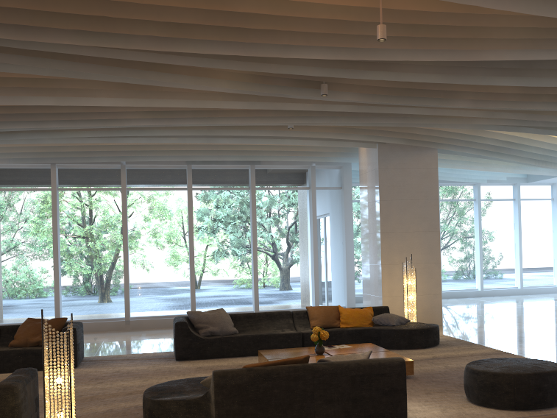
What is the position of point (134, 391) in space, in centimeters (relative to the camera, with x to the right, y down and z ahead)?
(-164, 207, 744)

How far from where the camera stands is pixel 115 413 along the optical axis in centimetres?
638

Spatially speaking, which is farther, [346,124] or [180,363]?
[346,124]

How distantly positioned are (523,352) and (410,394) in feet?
10.6

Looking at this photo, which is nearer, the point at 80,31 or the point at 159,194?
the point at 80,31

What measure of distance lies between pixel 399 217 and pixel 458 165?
168 inches

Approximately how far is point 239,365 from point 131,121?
397 centimetres

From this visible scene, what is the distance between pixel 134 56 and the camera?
6.75m

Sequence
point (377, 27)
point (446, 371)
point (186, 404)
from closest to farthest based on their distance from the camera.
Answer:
point (186, 404), point (377, 27), point (446, 371)

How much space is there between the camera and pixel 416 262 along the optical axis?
12.6 meters

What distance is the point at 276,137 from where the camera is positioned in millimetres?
11870

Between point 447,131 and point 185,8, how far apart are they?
7551 mm

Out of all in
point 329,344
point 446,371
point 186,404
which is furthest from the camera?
point 329,344

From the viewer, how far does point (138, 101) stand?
8785 millimetres

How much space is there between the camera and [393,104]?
937cm

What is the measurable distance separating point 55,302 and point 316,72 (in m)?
8.78

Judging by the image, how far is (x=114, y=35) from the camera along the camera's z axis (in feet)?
20.8

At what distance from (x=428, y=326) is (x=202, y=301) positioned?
6.08m

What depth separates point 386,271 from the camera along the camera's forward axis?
12.5 m

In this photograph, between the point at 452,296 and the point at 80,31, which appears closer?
the point at 80,31

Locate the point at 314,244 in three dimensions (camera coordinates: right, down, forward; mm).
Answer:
(821, 811, 14775)

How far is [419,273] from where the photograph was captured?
1260cm

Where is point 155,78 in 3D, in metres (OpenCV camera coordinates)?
(-1.36, -1.45, 7.51)
